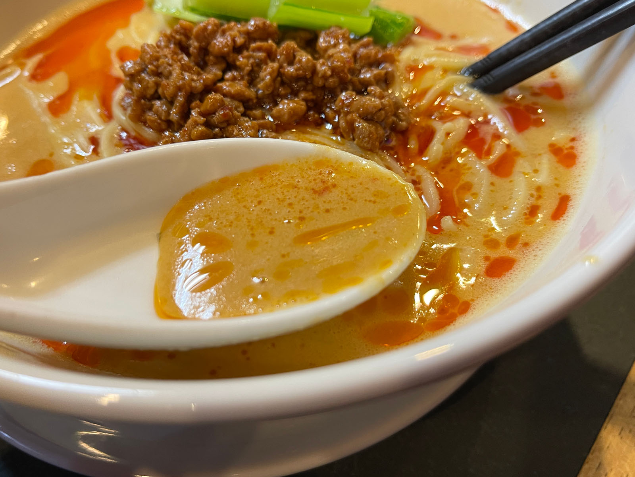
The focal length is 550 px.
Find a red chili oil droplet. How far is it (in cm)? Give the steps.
Position in the image: (393, 332)
Edges: (364, 336), (423, 329)
Apparent size = sqrt((423 - 364)**2 + (336 - 329)**2) = 59 px
Real size ~ 1.2 cm
Distance from the camera = focal length * real size / apparent size = 550 * 1.2 / 59 = 11.2 cm
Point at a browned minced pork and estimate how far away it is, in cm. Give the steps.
Position in the image: (263, 82)
Edges: (126, 77), (403, 105)
Apparent size = sqrt((403 - 126)**2 + (105 - 77)**2) = 278 px
Real size ~ 7.4 cm
Distance from the camera = focal length * real size / apparent size = 550 * 7.4 / 278 = 14.6 cm
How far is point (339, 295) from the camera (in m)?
0.100
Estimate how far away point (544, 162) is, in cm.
13.6
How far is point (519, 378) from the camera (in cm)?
12.6
